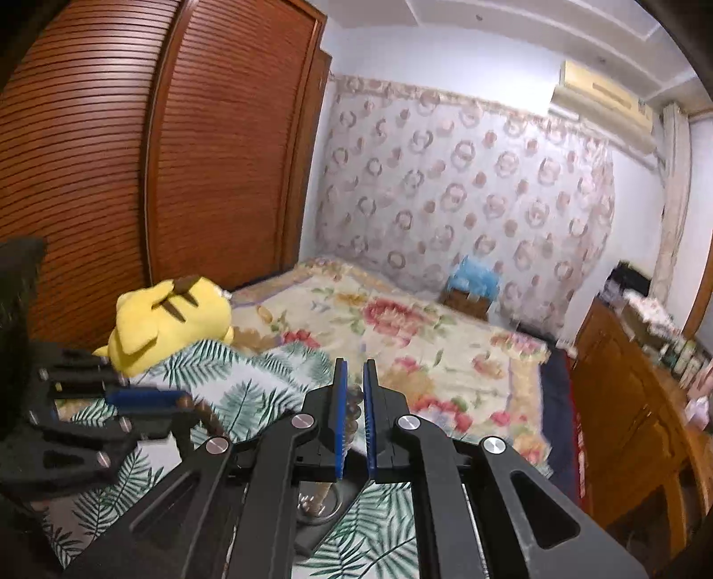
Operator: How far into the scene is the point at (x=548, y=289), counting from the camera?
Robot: 5.4 ft.
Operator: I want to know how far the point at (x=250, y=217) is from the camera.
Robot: 3.6 ft.
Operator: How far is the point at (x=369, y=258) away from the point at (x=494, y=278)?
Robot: 3.3 ft.
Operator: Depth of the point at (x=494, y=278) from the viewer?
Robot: 5.9 ft.
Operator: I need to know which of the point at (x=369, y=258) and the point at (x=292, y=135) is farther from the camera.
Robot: The point at (x=369, y=258).
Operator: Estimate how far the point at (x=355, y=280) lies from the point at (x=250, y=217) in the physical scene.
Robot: 2.0 ft.
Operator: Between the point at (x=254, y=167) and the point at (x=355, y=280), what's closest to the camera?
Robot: The point at (x=254, y=167).
